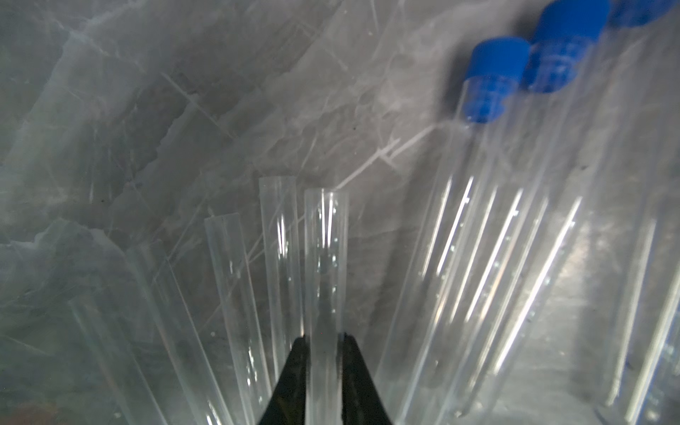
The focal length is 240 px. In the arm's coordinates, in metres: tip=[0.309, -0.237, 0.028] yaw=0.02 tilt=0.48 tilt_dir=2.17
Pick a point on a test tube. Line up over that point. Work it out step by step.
Test tube: pixel (327, 204)
Going straight down, the gripper lands at: (340, 330)
Gap right in the image ≈ -0.006 m
Gap up in the image ≈ 0.053 m
Image right, in the arm's axes = (cos(yaw), sin(yaw)) = (cos(0.02), sin(0.02)) = (1.000, 0.020)
Image up, in the arm's axes = (-sin(yaw), cos(yaw)) = (-0.020, 1.000)
Move = gap right × image right + gap up × image up = -0.006 × (1.000, 0.020) + 0.053 × (-0.020, 1.000) = (-0.007, 0.053) m
New position = tip + move = (0.309, -0.237) + (-0.007, 0.053) = (0.302, -0.184) m
Distance to move = √((-0.007)² + 0.053²) = 0.053 m
Lined up before the move (within 0.02 m)? 0.053 ≥ 0.02, so no
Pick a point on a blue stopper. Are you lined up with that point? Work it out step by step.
Blue stopper: pixel (499, 58)
Going straight down, the gripper lands at: (340, 330)
Gap right in the image ≈ 0.053 m
Gap up in the image ≈ 0.095 m
Image right, in the arm's axes = (cos(yaw), sin(yaw)) = (cos(0.02), sin(0.02)) = (1.000, 0.020)
Image up, in the arm's axes = (-sin(yaw), cos(yaw)) = (-0.020, 1.000)
Move = gap right × image right + gap up × image up = 0.053 × (1.000, 0.020) + 0.095 × (-0.020, 1.000) = (0.051, 0.096) m
New position = tip + move = (0.309, -0.237) + (0.051, 0.096) = (0.360, -0.141) m
Distance to move = √(0.051² + 0.096²) = 0.109 m
Lined up (within 0.02 m)? 0.109 ≥ 0.02, so no
